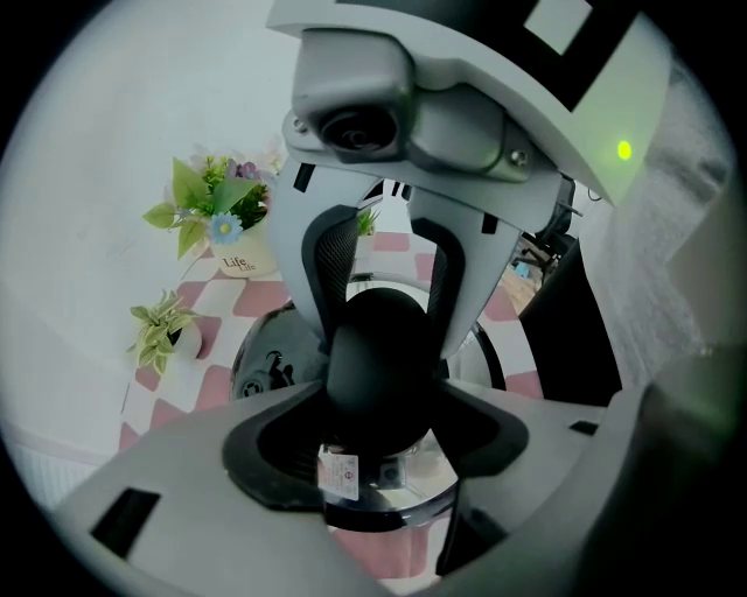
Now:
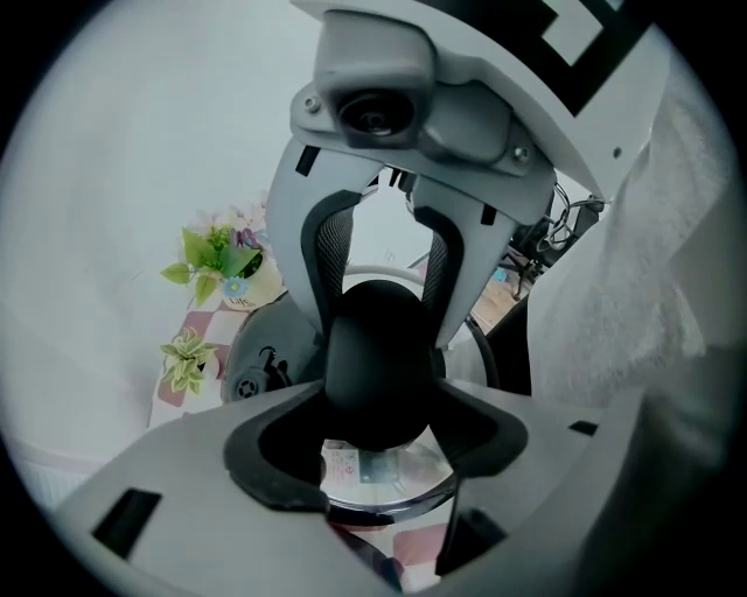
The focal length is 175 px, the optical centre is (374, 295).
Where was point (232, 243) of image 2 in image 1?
[229, 175]
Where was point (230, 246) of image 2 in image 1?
[226, 180]
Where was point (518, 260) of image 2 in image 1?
[540, 255]
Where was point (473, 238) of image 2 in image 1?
moved
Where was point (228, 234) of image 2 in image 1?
[225, 168]
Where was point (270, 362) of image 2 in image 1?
moved
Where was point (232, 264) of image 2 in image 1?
[226, 199]
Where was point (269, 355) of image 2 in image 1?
moved
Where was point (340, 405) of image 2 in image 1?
on the gripper
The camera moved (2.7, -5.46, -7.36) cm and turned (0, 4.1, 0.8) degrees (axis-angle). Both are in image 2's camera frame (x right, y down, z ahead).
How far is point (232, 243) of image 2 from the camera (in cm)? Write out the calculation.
In image 1: (229, 175)
Lens distortion: too large to triangulate
Depth by eye ≈ 19.6 cm
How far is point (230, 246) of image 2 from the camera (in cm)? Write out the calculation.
In image 1: (226, 180)
Lens distortion: too large to triangulate
Depth by eye ≈ 19.5 cm
